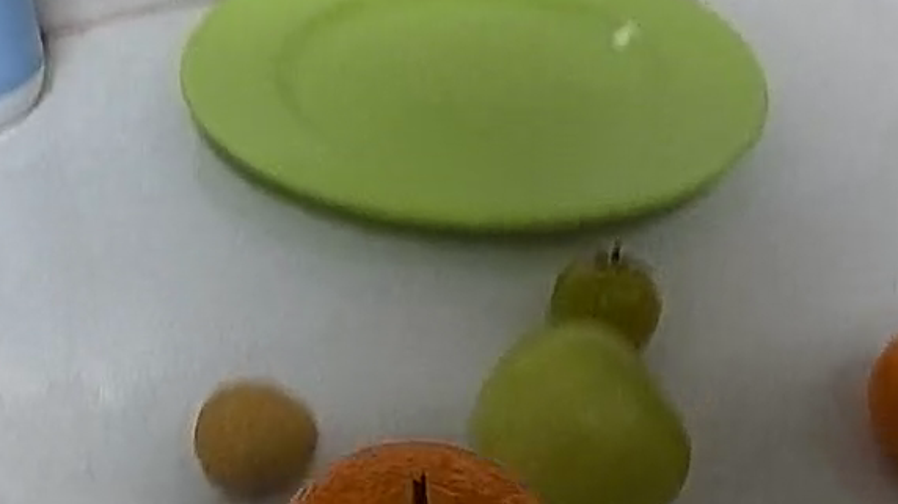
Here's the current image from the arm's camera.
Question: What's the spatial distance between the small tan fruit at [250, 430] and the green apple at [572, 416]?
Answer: 73 mm

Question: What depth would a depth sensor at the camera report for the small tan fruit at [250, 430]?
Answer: 217 mm

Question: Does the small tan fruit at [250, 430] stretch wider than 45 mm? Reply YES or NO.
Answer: NO

